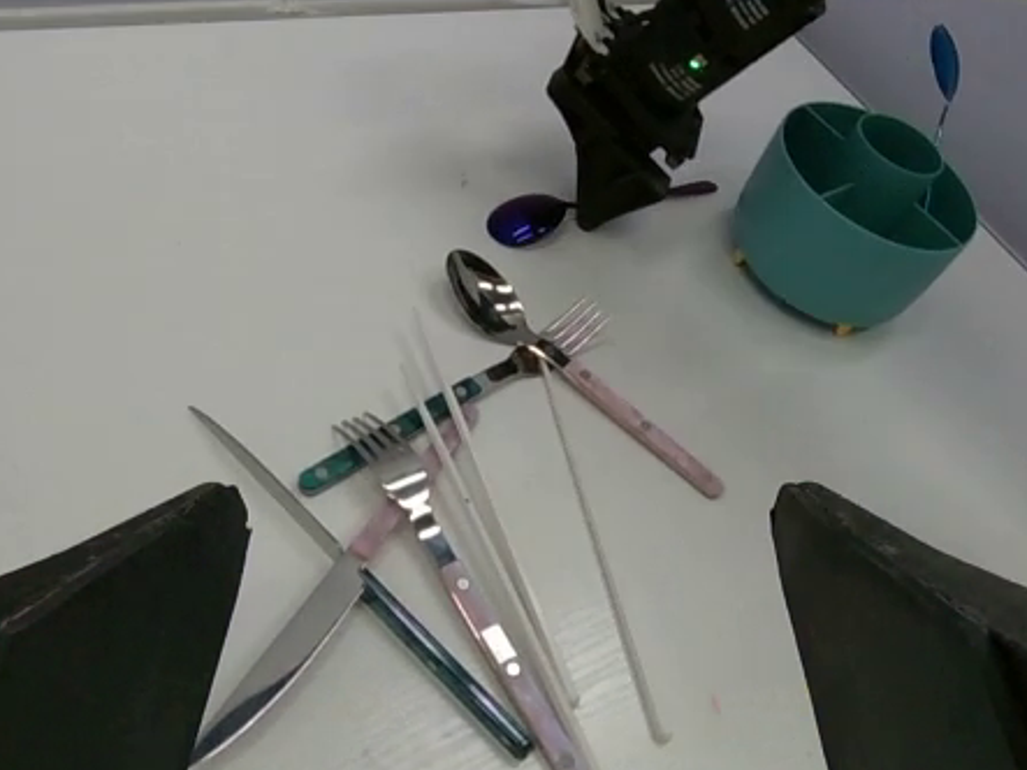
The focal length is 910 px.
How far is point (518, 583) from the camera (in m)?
0.45
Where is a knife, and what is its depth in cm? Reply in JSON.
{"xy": [316, 620], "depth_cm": 39.9}
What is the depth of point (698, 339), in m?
0.59
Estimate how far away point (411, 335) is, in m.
0.52
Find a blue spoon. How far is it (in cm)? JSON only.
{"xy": [935, 45], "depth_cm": 78.8}
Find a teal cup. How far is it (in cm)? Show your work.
Location: (851, 214)
Opposite edges: (758, 161), (941, 271)
Span in the image = sqrt((941 - 758)**2 + (271 - 161)**2) = 214 px
Real span ~ 13.7 cm
Distance = focal length * real span / span in the image = 910 * 13.7 / 214 = 58.3 cm
